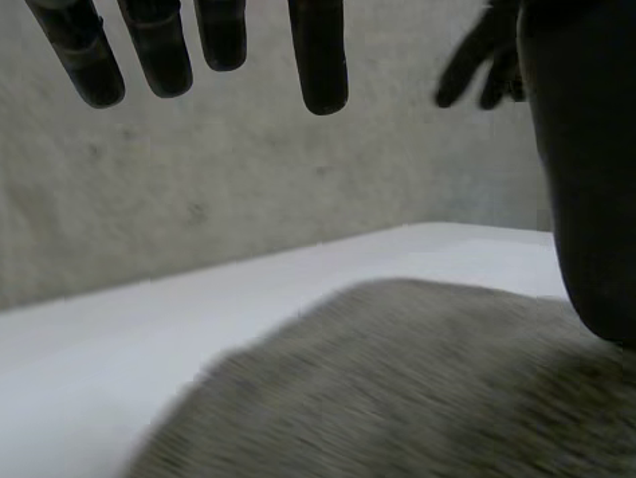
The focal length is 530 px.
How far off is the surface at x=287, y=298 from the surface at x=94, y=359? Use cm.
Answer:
18.4
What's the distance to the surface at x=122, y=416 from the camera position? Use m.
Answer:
0.298
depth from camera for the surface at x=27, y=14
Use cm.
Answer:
50.9
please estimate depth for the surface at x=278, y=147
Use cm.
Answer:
71.4
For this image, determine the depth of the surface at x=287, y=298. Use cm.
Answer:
50.8
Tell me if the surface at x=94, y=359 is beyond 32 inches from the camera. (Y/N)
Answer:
N.
